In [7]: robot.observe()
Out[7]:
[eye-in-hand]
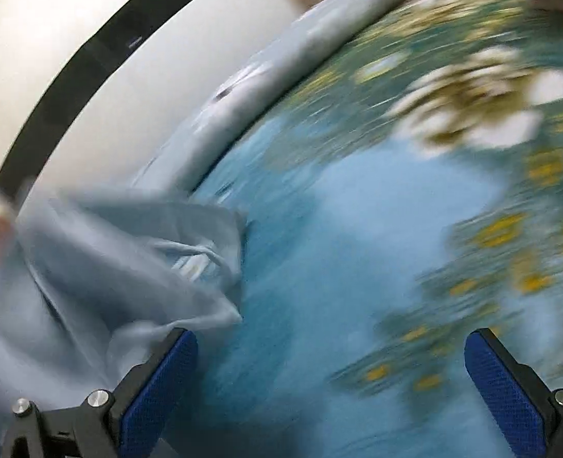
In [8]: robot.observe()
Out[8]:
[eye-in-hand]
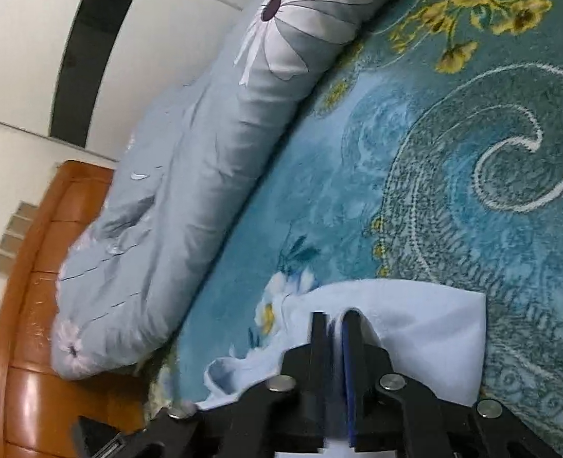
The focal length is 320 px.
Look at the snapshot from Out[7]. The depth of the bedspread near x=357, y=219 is 211 millimeters.
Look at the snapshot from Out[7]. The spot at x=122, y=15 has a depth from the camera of 1303 millimeters.
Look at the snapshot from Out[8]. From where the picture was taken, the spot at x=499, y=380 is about 88 millimeters away.
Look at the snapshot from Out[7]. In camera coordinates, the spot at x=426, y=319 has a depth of 132 millimeters.
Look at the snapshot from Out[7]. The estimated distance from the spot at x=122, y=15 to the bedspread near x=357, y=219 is 1888 millimeters.
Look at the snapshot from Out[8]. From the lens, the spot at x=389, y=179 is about 176 millimeters away.
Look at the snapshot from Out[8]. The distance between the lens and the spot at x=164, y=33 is 1208 millimeters.
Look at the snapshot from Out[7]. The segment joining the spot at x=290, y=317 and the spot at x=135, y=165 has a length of 1737 millimeters.
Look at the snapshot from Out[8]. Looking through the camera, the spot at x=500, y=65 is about 118 millimeters away.
